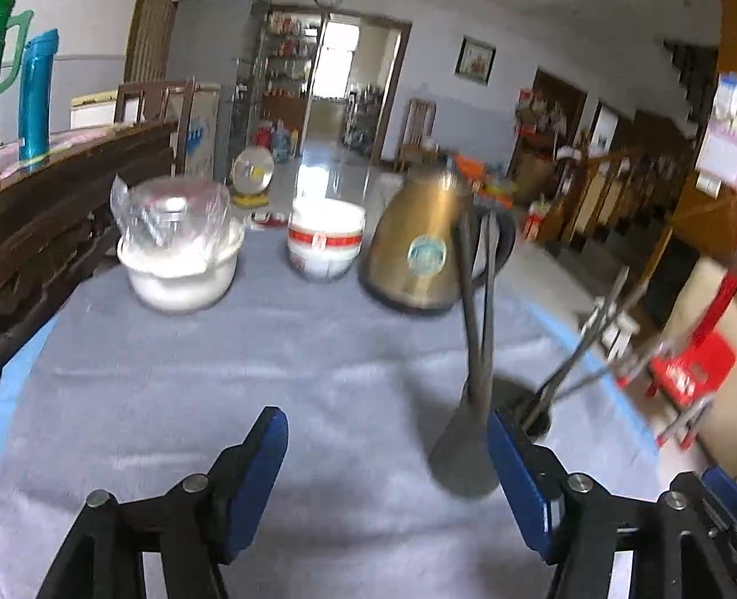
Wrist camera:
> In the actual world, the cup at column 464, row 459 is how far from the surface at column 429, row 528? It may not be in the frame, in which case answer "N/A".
0.070 m.
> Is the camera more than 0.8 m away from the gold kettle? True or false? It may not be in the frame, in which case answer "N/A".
False.
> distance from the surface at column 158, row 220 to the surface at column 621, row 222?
3.731 m.
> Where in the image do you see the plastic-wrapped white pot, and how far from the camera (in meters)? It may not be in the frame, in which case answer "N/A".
column 180, row 248, 0.375 m
